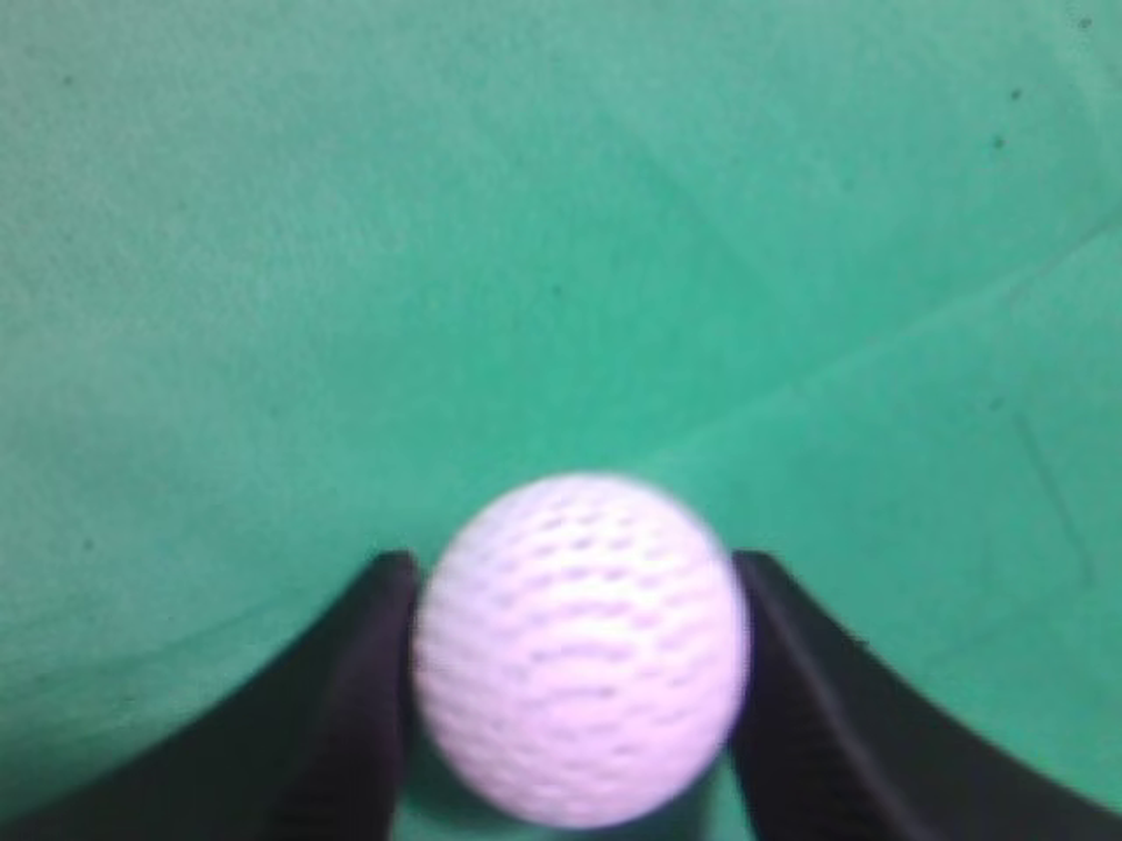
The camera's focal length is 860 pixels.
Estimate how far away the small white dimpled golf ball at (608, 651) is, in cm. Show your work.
True span ≈ 3.9 cm
Endpoints: (414, 651), (749, 651)
Span in the image = 749 − 414 = 335 px
Depth = focal length × true span / span in the image = 860 × 3.9 / 335 = 10.0 cm
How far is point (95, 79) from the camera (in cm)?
12.0
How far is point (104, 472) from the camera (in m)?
0.130
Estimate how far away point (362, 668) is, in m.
0.087
